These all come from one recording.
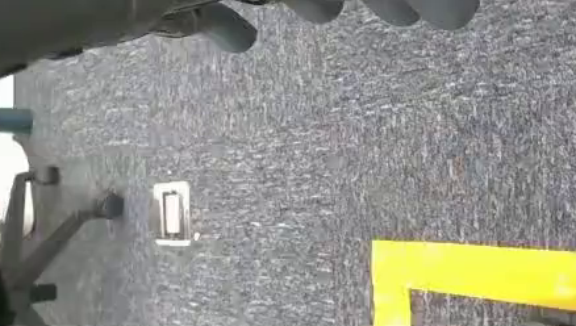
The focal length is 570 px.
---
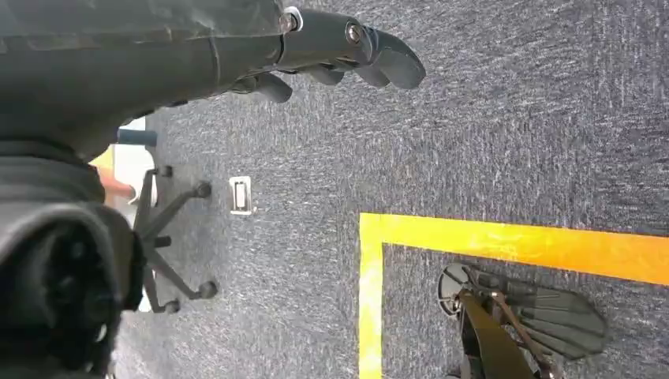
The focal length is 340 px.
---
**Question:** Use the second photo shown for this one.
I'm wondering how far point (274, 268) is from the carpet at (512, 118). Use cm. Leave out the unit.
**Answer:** 77.1

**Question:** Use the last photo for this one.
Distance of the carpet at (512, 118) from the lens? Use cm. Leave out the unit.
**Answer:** 64.2

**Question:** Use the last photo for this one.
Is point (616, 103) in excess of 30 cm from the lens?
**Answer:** Yes.

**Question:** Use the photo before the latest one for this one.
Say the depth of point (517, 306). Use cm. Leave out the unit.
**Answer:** 69.6

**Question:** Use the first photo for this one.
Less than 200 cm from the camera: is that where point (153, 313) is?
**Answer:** Yes.

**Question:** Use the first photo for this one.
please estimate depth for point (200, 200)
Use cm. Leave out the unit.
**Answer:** 111.0

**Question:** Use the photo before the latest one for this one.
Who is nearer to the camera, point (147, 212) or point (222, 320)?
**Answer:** point (222, 320)

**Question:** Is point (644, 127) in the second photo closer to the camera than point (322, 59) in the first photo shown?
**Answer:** Yes.

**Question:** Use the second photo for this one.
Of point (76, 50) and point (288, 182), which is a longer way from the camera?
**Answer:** point (288, 182)

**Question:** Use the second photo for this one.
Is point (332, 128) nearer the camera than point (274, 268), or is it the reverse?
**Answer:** point (332, 128)

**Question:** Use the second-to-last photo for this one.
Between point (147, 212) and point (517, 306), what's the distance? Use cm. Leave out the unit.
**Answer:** 79.8

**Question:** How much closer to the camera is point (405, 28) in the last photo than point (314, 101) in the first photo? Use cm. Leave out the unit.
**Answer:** 16.1

